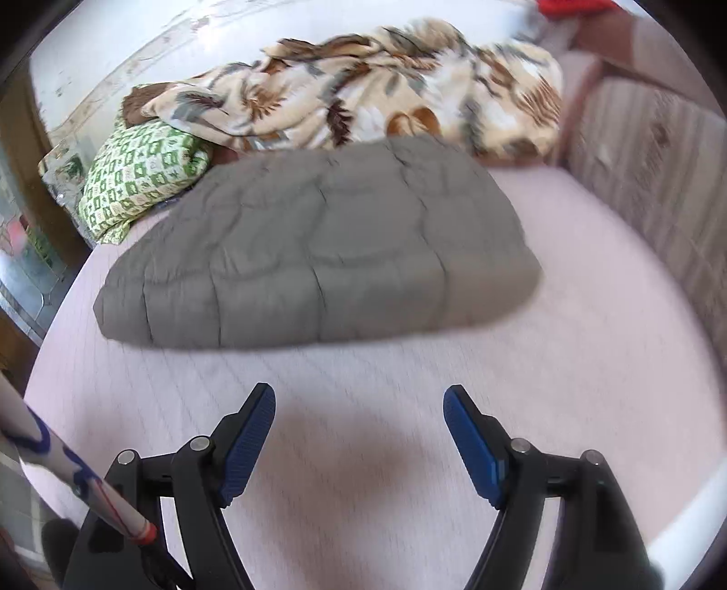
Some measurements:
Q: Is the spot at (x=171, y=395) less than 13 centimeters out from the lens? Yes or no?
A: No.
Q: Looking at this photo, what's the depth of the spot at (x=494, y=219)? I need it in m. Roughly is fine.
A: Around 0.23 meters.
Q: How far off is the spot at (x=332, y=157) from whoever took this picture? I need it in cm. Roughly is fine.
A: Around 33 centimeters.
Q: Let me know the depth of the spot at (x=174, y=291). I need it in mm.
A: Around 227 millimeters.
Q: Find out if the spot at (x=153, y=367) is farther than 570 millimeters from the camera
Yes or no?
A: No.
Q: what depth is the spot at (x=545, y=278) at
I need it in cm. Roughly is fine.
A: Around 29 centimeters.
